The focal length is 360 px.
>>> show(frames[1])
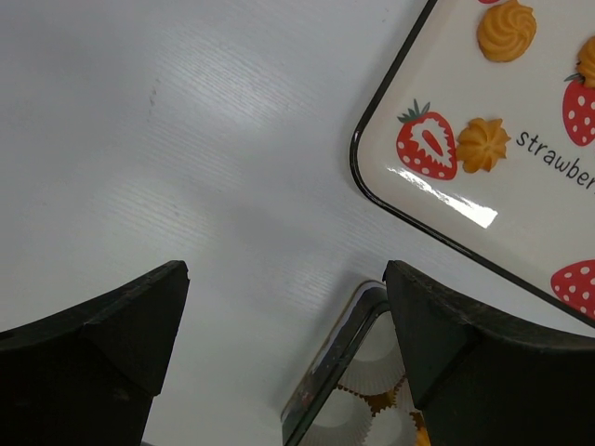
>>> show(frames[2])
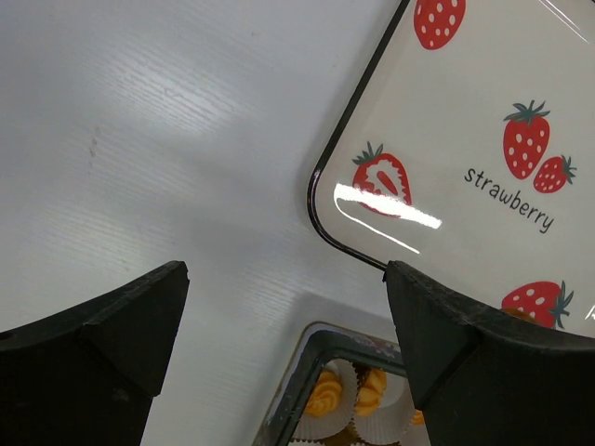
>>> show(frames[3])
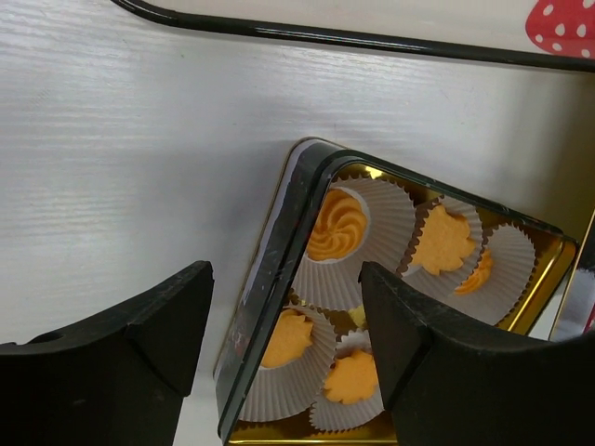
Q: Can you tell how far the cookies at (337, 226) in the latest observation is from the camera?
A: approximately 19.3 cm
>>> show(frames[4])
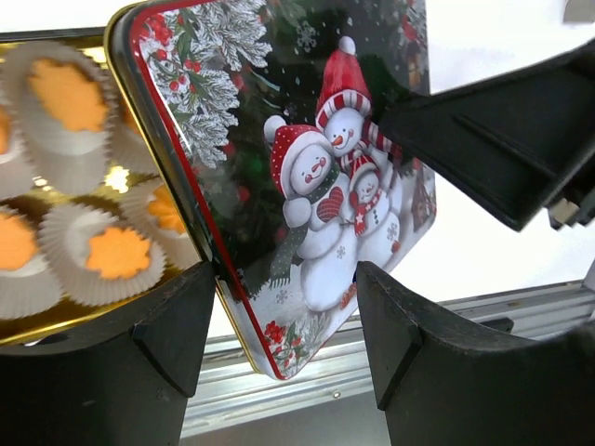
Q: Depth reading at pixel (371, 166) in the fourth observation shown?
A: approximately 18.2 cm
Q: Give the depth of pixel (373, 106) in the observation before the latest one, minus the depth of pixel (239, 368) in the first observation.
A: -13.5 cm
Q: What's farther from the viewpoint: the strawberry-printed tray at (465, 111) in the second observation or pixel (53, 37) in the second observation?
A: the strawberry-printed tray at (465, 111) in the second observation
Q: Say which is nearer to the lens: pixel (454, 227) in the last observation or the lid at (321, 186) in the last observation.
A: the lid at (321, 186) in the last observation
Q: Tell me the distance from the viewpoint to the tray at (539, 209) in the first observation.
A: approximately 30.7 cm
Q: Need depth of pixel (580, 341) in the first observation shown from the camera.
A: approximately 6.8 cm
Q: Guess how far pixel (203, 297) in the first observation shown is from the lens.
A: approximately 30.8 cm
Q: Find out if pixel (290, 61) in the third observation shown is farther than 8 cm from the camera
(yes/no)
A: yes
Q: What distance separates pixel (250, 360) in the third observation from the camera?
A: approximately 17.5 cm
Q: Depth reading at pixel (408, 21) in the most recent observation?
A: approximately 18.5 cm
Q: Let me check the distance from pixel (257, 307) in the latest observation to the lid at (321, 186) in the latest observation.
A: approximately 5.9 cm
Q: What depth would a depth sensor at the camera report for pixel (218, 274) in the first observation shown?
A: approximately 30.4 cm
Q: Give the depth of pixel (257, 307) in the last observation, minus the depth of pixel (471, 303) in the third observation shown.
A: -8.5 cm
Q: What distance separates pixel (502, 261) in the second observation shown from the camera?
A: approximately 33.2 cm
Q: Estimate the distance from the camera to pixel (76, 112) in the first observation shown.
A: approximately 26.3 cm
